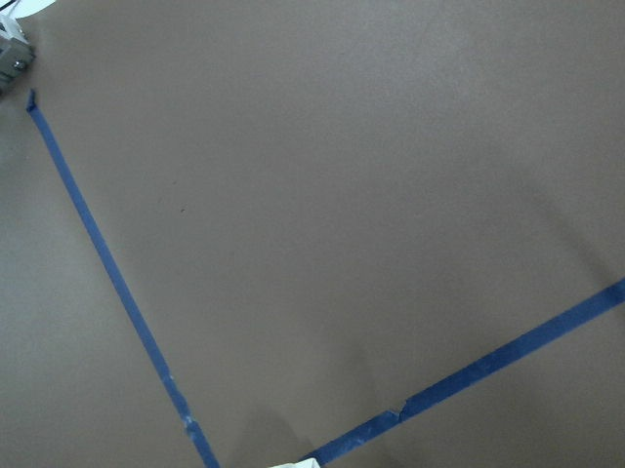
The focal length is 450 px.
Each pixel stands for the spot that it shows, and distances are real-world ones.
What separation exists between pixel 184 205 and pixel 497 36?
225 millimetres

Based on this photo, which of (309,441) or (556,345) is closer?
(556,345)

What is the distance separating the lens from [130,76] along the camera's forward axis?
0.341 metres

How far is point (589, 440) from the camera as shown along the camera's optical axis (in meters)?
0.228

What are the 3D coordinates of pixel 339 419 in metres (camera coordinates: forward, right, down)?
(0.272, 0.015, 0.113)

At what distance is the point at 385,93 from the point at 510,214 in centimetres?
10.2

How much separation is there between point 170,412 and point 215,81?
9.19 inches

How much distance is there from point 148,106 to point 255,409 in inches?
8.97

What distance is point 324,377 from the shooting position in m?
0.277

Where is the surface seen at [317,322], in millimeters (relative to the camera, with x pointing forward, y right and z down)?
(281, 3, 56)

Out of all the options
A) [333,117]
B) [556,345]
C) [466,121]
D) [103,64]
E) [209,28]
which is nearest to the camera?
[556,345]

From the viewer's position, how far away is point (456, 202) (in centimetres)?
25.7

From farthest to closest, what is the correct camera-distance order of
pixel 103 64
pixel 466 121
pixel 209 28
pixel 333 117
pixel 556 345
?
pixel 103 64, pixel 209 28, pixel 333 117, pixel 466 121, pixel 556 345

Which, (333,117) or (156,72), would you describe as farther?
(156,72)

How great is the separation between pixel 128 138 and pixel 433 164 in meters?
0.224

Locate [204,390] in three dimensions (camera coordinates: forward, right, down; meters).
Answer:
(0.305, -0.074, 0.107)

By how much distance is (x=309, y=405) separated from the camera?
27.9cm

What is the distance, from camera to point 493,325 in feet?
0.810

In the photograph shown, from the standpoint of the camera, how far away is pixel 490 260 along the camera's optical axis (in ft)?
0.818

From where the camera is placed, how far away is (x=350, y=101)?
0.282 m

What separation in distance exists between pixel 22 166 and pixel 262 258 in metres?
0.233

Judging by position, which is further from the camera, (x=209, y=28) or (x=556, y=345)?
(x=209, y=28)

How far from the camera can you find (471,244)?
0.253 metres
